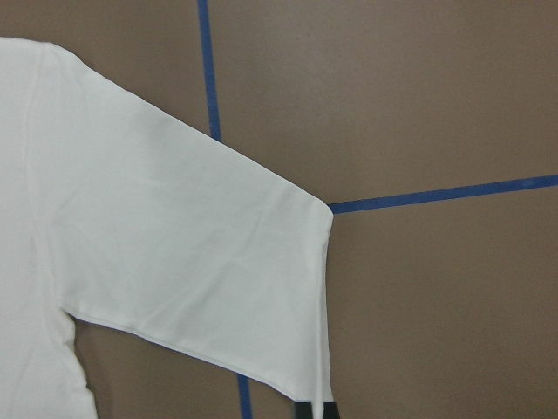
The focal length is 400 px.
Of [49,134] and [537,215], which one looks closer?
[537,215]

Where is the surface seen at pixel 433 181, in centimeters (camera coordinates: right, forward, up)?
(14.2, 37.2, 2.5)

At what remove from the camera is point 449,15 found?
385 millimetres

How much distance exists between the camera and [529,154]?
0.370 metres

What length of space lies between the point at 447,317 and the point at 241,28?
1.093ft

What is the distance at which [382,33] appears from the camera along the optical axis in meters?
0.387

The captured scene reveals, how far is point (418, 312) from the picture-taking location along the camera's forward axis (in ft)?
1.188

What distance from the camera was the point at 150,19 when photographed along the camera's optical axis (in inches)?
15.74

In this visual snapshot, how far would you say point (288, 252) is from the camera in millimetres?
369

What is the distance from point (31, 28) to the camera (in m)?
0.406

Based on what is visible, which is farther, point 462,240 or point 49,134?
point 49,134

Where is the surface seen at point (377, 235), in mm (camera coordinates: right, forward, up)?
(90, 370, -25)

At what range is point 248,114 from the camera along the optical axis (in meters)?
0.386

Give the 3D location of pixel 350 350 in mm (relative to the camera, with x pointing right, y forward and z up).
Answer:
(63, 362, -128)

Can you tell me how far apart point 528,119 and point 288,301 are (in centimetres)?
27.9

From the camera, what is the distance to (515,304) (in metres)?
0.359

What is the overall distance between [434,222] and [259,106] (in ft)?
0.644

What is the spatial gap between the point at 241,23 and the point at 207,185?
0.536 feet

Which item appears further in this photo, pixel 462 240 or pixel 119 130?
pixel 119 130

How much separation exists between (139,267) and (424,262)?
0.859 feet

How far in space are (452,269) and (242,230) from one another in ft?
0.637
